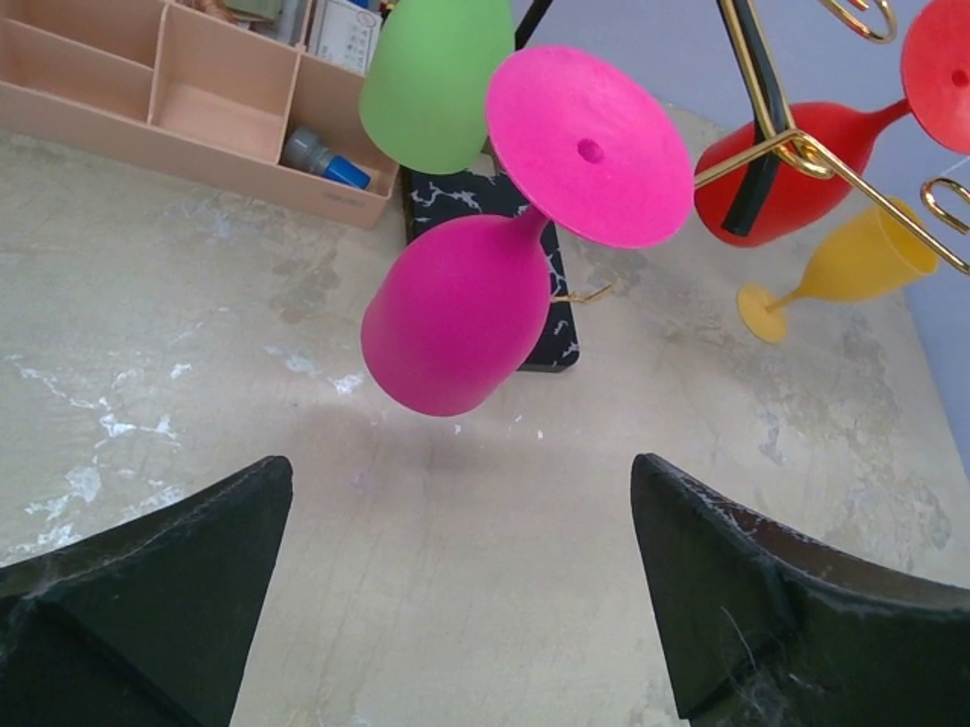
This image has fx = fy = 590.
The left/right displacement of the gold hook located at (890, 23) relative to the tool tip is 237 millimetres to the right.
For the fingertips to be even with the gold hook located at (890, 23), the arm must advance 287 millimetres.
